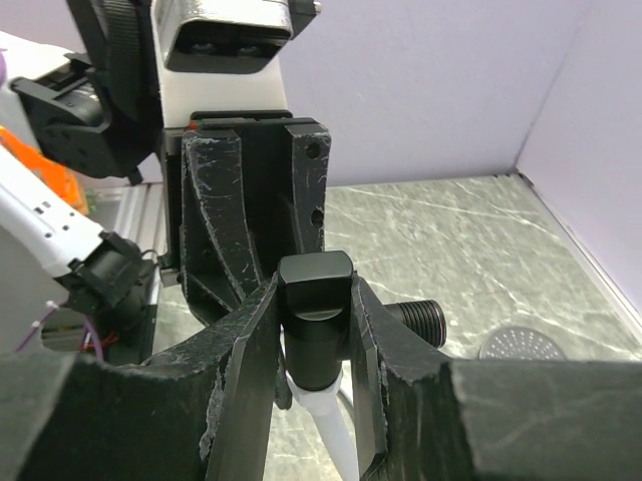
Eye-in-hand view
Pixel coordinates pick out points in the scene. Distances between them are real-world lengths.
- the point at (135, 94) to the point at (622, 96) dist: 0.708 m.
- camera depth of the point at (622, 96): 0.614 m.
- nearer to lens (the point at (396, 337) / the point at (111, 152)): The point at (396, 337).
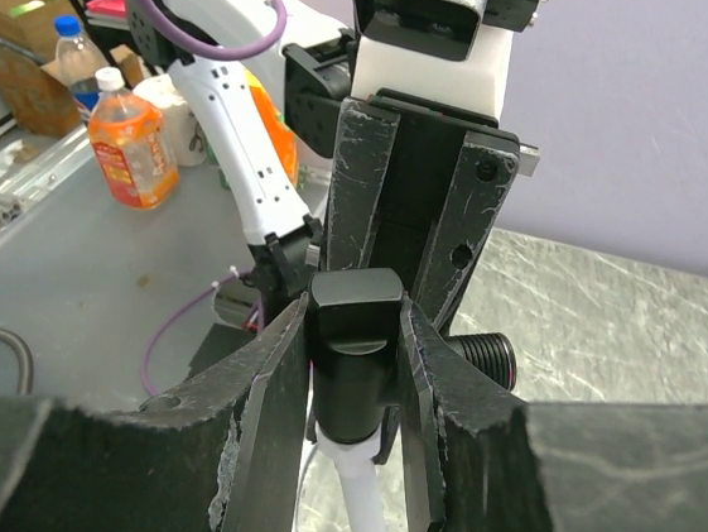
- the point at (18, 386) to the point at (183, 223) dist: 0.300 m.
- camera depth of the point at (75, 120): 2.221 m.
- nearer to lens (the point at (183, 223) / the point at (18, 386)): The point at (18, 386).
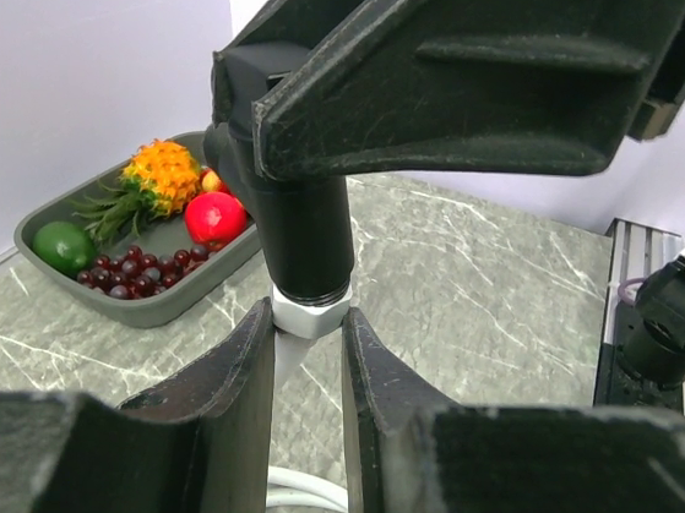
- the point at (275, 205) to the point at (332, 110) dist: 0.027 m.
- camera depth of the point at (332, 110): 0.089 m.
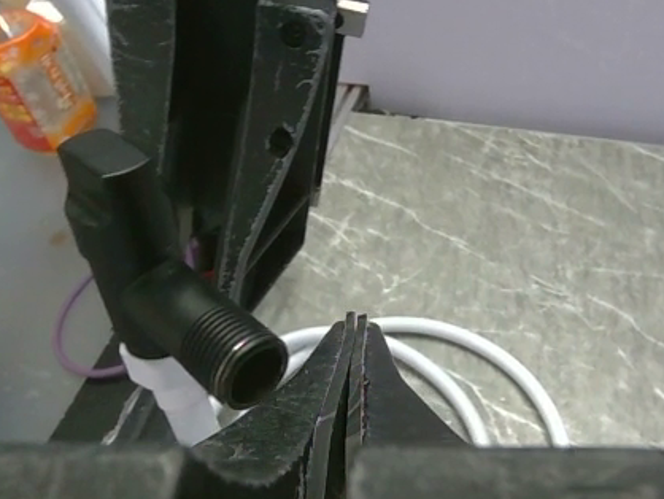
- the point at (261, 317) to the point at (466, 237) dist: 0.220 m.
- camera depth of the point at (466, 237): 0.632 m.
